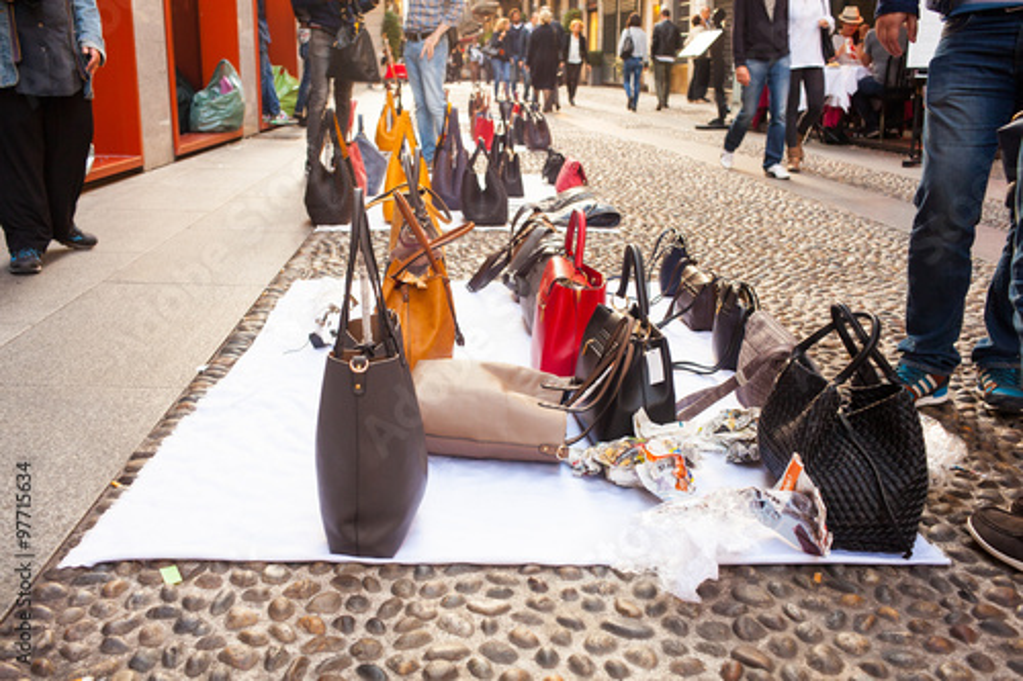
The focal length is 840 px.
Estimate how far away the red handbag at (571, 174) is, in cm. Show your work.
Edge pixels: (568, 158), (568, 190)
Physical span ≈ 25.4 cm
Apparent span = 190 − 158 = 32 px
Depth = focal length × physical span ÷ apparent span = 840 × 25.4 ÷ 32 = 666.8 cm
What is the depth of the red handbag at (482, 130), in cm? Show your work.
Edge pixels: (490, 117), (485, 148)
Physical span ≈ 30.5 cm
Apparent span = √((490 − 485)² + (148 − 117)²) = 31 px
Depth = focal length × physical span ÷ apparent span = 840 × 30.5 ÷ 31 = 826.5 cm
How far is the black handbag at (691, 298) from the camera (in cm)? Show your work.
Edge pixels: (693, 264), (693, 331)
Physical span ≈ 28.3 cm
Apparent span = 331 − 264 = 67 px
Depth = focal length × physical span ÷ apparent span = 840 × 28.3 ÷ 67 = 354.8 cm
